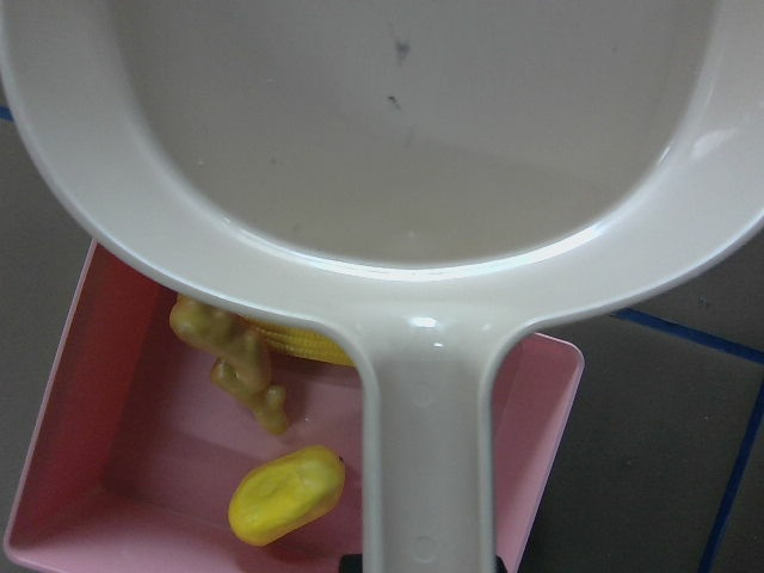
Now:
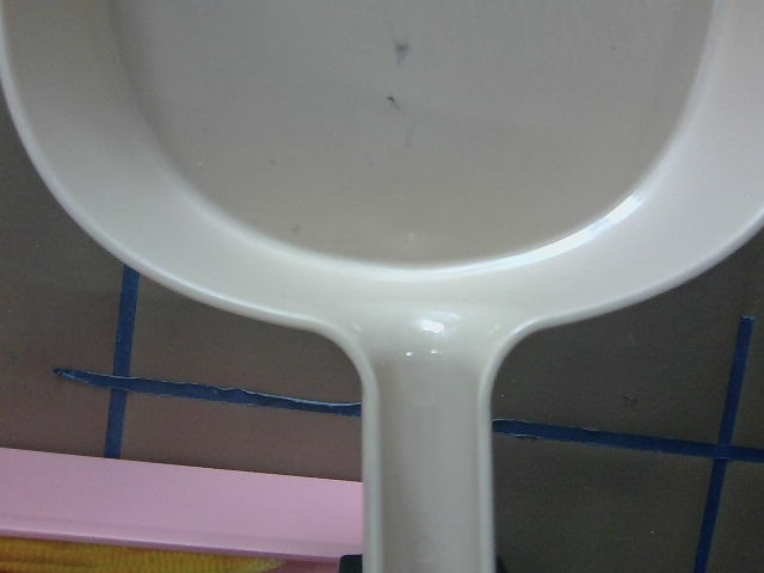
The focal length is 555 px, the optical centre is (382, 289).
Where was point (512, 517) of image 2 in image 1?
[594, 379]
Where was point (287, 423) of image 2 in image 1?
hidden
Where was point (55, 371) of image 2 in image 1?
hidden
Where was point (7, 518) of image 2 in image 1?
hidden
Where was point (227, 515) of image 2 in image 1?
hidden
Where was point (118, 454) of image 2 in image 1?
hidden
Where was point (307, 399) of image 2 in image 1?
hidden
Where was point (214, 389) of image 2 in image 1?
hidden
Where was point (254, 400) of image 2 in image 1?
hidden
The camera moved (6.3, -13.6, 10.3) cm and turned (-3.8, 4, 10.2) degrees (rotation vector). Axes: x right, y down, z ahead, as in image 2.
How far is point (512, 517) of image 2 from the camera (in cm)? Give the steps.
Match in image 1: (594, 379)
Lens distortion: small
Without the rotation = (594, 379) rotated by (3.8, -4, -10.2) degrees = (559, 306)
Disparity in y = 306 − 517 = -211 px
Pixels from centre = 306 − 289 = 17 px
Depth = (focal length × move down − pixels from centre × move ahead) / disparity = (555 × (-13.6) − 17 × 10.3) / (-211) = (-7548 − 175.1) / (-211) = -7723.1 / (-211) = 36.6 cm
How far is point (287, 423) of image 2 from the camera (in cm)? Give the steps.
Match in image 1: hidden, so can't triangulate
Estimated depth ≈ 34.8 cm
